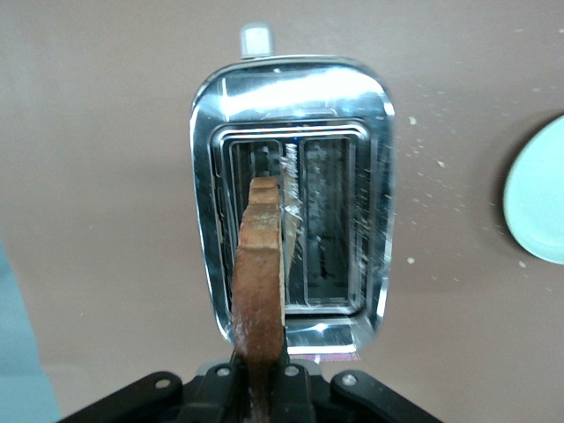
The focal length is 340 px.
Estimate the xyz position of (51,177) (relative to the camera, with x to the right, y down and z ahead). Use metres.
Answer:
(-0.305, -0.049, 0.443)

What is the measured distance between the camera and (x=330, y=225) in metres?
0.264

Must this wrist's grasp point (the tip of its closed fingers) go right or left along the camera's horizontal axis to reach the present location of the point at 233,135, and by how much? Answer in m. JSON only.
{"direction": "left", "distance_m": 0.026}

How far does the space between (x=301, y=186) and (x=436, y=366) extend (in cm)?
42.6

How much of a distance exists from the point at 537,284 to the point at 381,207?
0.365 m

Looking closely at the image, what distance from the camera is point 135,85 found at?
40.4cm

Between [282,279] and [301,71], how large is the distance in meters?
0.143

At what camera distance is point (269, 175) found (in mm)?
252

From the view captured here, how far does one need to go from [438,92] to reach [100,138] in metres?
0.414

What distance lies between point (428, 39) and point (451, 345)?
1.381 feet

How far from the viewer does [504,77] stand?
0.388 m

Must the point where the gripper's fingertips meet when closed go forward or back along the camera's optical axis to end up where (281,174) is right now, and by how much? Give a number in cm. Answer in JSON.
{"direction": "forward", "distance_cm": 8.6}

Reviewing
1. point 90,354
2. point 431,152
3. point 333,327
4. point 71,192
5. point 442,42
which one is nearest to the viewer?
point 333,327

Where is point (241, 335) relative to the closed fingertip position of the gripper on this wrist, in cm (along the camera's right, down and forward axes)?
(-0.6, -1.7, -3.5)

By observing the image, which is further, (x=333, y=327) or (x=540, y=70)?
(x=540, y=70)

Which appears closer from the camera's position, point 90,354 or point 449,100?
point 449,100

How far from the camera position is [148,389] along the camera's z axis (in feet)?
0.347

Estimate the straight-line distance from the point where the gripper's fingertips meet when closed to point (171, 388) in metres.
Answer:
0.062

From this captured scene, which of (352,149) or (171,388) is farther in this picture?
(352,149)

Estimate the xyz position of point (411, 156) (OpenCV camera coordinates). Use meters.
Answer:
(0.157, -0.073, 0.421)

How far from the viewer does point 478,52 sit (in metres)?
0.381

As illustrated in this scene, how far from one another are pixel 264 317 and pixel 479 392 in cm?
56.4

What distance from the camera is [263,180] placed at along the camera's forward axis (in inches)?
7.41

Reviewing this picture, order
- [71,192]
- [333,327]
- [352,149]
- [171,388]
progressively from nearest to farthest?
[171,388], [352,149], [333,327], [71,192]

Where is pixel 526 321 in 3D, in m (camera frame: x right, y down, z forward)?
(0.348, 0.153, 0.487)

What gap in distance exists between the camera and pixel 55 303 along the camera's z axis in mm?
505

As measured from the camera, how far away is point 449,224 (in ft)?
1.462
